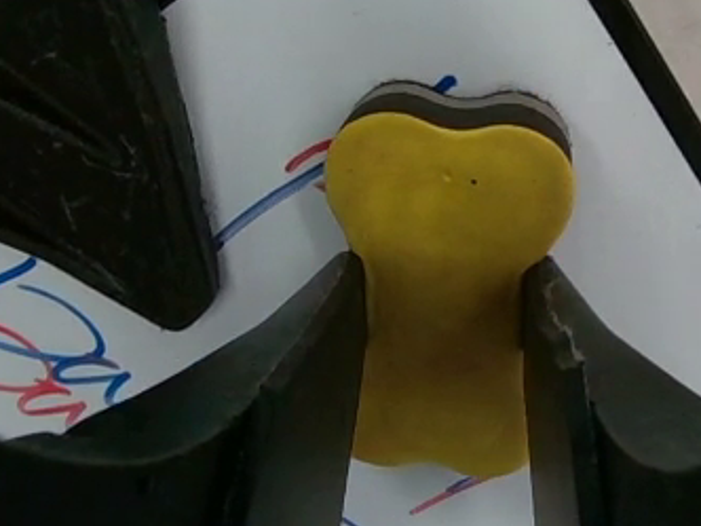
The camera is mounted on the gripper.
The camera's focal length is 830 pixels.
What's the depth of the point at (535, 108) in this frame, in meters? Close to 0.131 meters.
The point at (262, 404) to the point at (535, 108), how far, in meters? Straight line: 0.072 meters.
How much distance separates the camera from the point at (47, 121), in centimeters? Estimated at 14.0 centimeters.
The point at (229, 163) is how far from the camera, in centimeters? About 15.6 centimeters from the camera.
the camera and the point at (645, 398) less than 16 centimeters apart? yes
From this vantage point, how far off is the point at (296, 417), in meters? I'd estimate 0.091 meters.
